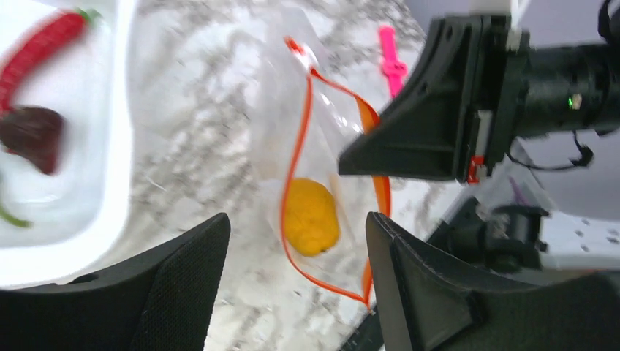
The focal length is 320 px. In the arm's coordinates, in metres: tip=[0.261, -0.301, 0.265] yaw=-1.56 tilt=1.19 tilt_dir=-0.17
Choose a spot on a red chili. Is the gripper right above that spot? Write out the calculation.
Red chili: at (41, 44)
Going straight down, the gripper lands at: (213, 248)
Gap right in the picture ≈ -0.185 m
Gap up in the picture ≈ 0.189 m
Picture right, in the arm's axes = (cos(yaw), sin(yaw)) = (cos(-1.56), sin(-1.56)) = (0.011, -1.000)
Picture up, in the arm's axes = (-sin(yaw), cos(yaw)) = (1.000, 0.011)
Move = gap right * picture right + gap up * picture up = -0.185 * (0.011, -1.000) + 0.189 * (1.000, 0.011) = (0.187, 0.187) m
Goal = tip + move = (0.261, -0.301) + (0.187, 0.187) = (0.448, -0.114) m
Distance to move = sqrt(0.187^2 + 0.187^2) = 0.264 m
Lined up (within 0.02 m)? 0.264 >= 0.02, so no
